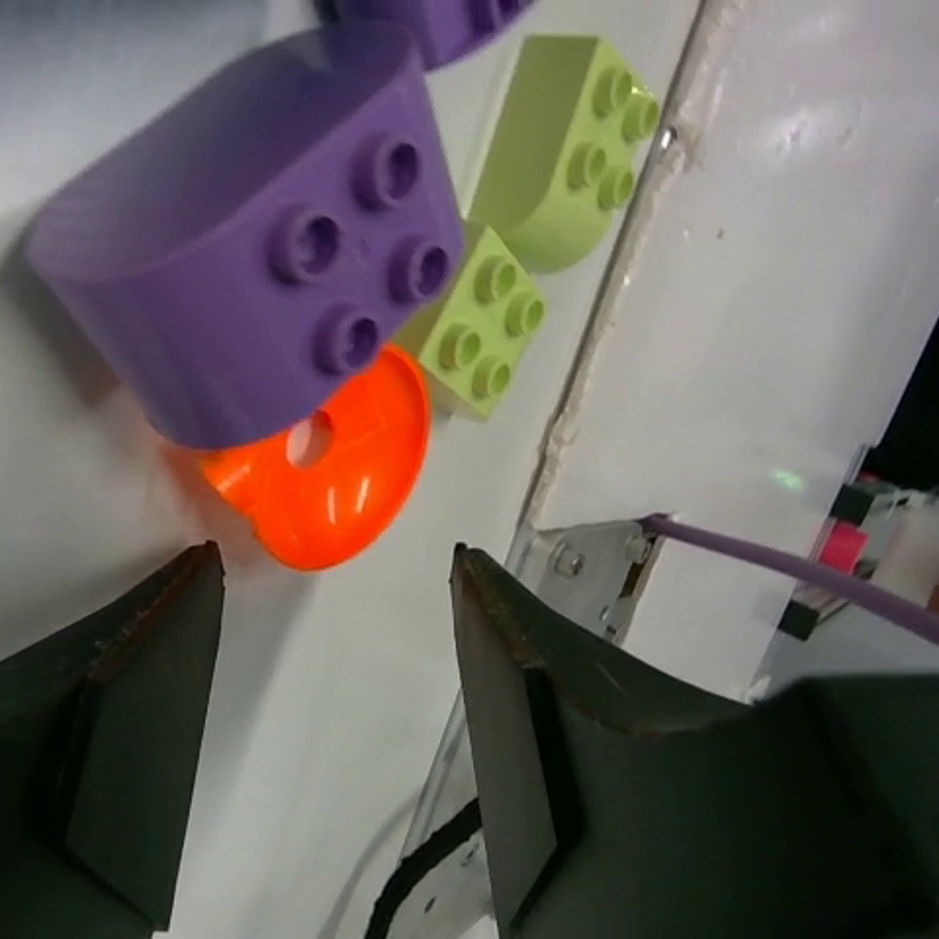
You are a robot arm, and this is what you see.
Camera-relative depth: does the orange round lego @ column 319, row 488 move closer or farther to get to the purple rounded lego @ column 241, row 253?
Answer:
closer
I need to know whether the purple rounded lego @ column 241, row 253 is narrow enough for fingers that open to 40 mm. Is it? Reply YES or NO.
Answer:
NO
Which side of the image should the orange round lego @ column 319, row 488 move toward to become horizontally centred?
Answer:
right
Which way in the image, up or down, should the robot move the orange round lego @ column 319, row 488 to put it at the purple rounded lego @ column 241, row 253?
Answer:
up
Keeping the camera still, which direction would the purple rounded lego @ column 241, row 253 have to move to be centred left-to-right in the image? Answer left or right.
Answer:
right
